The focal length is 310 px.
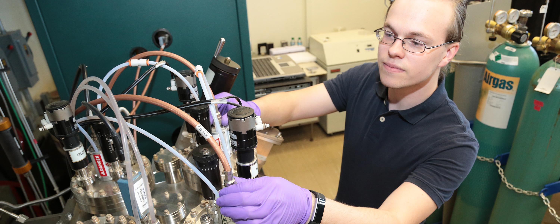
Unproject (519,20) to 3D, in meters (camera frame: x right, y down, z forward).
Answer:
(1.15, -0.44, 1.48)

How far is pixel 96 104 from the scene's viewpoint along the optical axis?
2.22 feet

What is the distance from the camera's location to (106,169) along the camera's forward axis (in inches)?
31.0

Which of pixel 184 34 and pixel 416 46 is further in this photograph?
pixel 184 34

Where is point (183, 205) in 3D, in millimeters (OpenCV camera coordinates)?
(-230, 223, 734)

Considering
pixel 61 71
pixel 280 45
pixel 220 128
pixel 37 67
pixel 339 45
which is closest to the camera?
pixel 220 128

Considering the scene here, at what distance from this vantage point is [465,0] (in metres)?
0.94

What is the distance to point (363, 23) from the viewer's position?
3182 mm

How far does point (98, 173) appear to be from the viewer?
0.79m

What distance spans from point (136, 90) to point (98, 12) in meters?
0.31

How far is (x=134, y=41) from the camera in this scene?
1198 millimetres

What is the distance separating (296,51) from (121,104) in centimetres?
195

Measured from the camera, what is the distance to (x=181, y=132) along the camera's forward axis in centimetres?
104

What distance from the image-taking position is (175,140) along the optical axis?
139 cm

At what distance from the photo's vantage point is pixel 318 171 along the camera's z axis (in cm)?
254

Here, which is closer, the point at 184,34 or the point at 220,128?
the point at 220,128

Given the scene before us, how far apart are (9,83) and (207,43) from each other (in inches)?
29.5

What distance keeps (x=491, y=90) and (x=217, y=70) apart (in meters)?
1.33

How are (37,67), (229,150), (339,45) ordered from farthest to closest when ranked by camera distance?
(339,45)
(37,67)
(229,150)

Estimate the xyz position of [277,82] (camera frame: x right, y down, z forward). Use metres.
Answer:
(-0.02, -0.23, 2.48)

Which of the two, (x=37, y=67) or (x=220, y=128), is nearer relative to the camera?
(x=220, y=128)

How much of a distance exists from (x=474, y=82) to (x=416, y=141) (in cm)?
104

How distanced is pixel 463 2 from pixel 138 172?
1011mm
